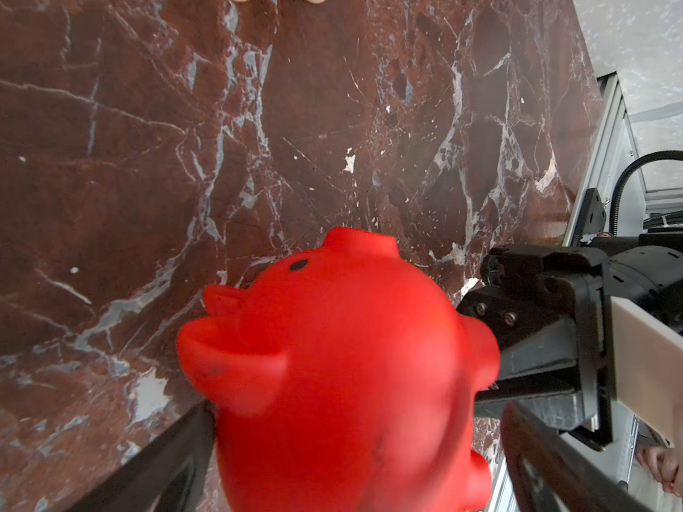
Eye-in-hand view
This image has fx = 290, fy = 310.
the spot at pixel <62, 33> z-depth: 116 millimetres
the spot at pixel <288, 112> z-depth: 164 millimetres
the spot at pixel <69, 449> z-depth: 122 millimetres
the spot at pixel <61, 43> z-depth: 116 millimetres
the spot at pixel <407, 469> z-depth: 80 millimetres
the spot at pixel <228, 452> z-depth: 86 millimetres
